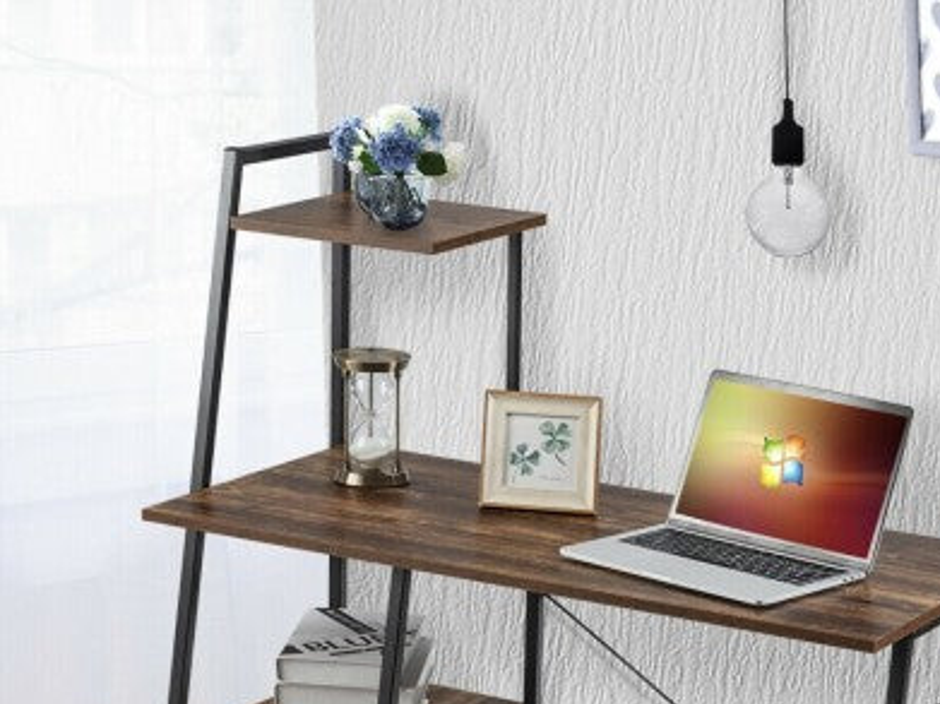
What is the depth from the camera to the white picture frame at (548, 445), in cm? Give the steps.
Edges: (540, 393), (541, 512)
True size across the line of sight ~ 14.4 cm
Apparent size = sqrt((541 - 540)**2 + (512 - 393)**2) = 119 px
Focal length ~ 2410 px
Depth = focal length * true size / apparent size = 2410 * 14.4 / 119 = 291.6 cm
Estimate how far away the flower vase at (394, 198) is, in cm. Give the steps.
Edges: (356, 202), (427, 202)
True size across the line of sight ~ 8.6 cm
Apparent size = 427 - 356 = 71 px
Depth = focal length * true size / apparent size = 2410 * 8.6 / 71 = 291.9 cm
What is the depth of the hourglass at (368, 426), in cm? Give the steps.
Edges: (372, 347), (372, 487)
True size across the line of sight ~ 17.4 cm
Apparent size = 487 - 347 = 140 px
Depth = focal length * true size / apparent size = 2410 * 17.4 / 140 = 299.5 cm
